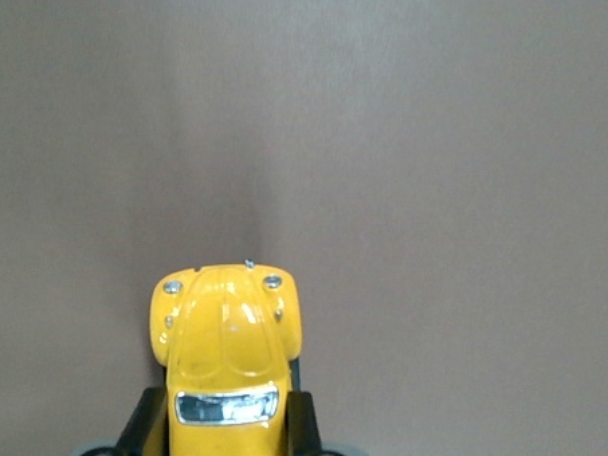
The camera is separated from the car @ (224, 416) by 14.4 centimeters.
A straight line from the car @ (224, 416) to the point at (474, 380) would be 11.2 centimeters long.
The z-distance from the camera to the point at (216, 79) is 19.6 centimeters.
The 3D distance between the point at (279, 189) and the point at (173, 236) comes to 4.4 centimeters.
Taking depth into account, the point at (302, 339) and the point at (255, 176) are 6.6 centimeters apart.
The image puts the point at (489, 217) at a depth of 21.0 centimeters.
